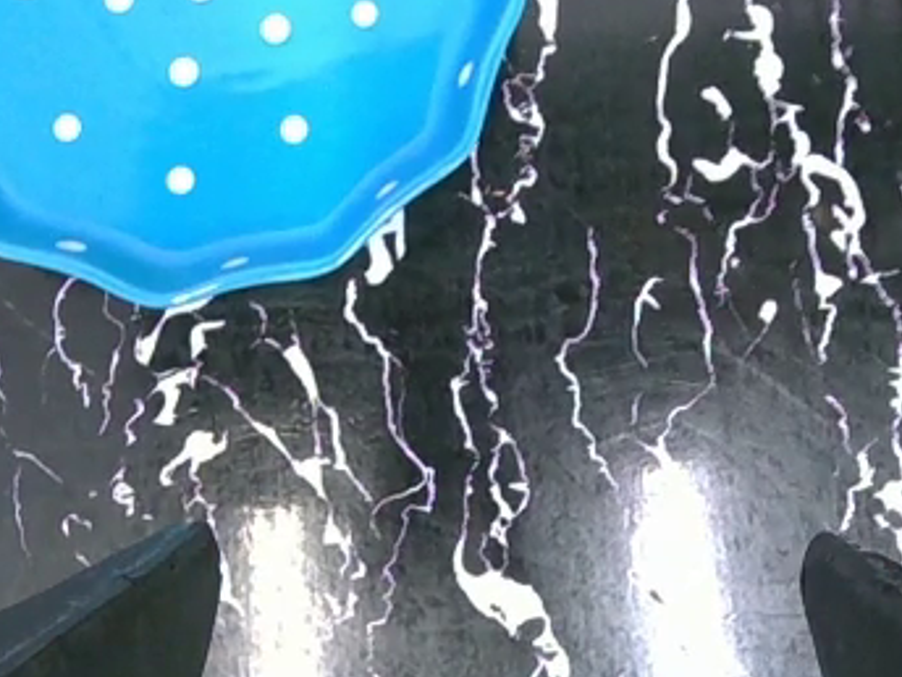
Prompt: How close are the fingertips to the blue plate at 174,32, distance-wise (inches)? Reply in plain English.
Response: It measures 9.0 inches.

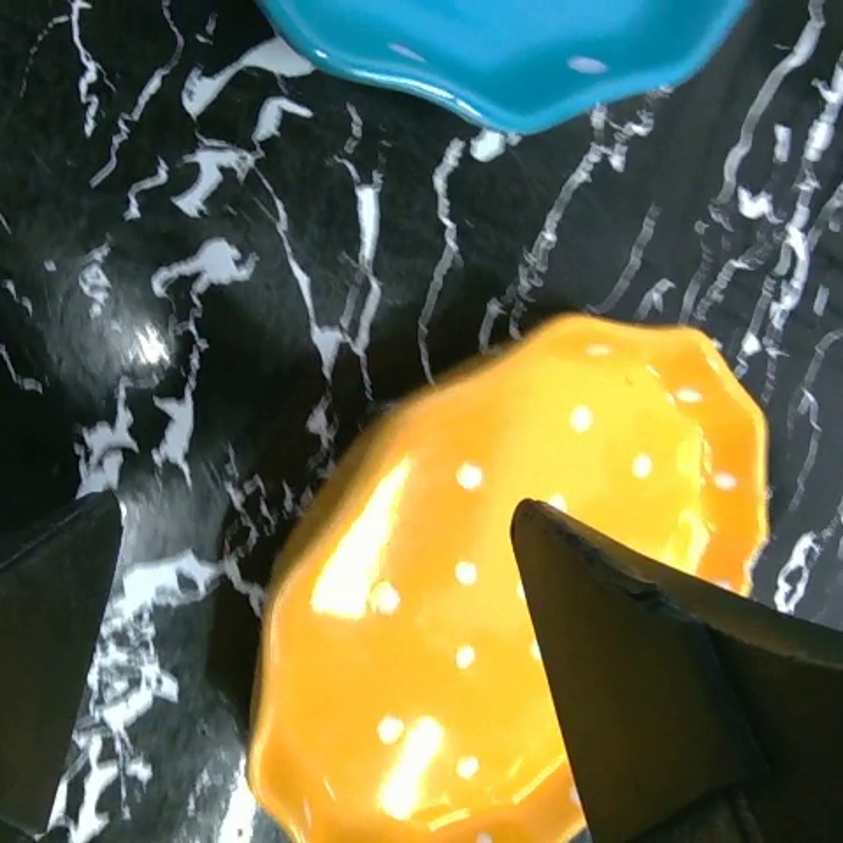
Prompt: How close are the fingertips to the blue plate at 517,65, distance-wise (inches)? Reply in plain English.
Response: It measures 4.3 inches.

